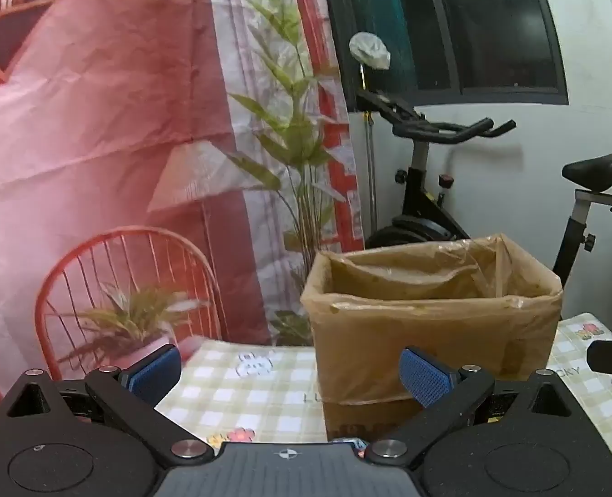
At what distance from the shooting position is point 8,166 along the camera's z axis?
37.3 cm

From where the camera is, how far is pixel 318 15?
2.608 feet

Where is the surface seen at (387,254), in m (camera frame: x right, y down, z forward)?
(0.125, 0.008, 0.517)

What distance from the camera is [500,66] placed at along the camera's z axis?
3.438ft

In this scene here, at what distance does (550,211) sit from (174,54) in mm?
1244

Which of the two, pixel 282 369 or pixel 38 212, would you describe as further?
pixel 282 369

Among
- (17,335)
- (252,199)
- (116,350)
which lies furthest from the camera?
(252,199)

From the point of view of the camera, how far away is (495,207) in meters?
1.160

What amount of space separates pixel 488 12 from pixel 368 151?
0.864 m

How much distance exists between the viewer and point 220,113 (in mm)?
660

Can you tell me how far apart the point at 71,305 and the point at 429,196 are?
3.620ft

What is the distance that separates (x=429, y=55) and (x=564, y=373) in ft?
4.462

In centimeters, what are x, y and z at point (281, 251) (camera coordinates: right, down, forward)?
(-6.0, 0.8, 84.2)

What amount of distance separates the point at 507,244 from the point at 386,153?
1.040 meters

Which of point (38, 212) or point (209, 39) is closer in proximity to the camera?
point (38, 212)

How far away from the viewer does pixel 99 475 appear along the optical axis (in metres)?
0.042

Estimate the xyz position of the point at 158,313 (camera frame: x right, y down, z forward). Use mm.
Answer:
(-297, 129, 632)

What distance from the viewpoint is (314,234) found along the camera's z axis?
2.986ft

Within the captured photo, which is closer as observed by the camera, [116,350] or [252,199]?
[116,350]

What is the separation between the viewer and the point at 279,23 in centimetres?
71.4

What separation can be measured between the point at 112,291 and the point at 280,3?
30.76 inches

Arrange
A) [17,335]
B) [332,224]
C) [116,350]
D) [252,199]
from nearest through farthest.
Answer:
1. [17,335]
2. [116,350]
3. [252,199]
4. [332,224]

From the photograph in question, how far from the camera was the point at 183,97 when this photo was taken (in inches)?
23.28
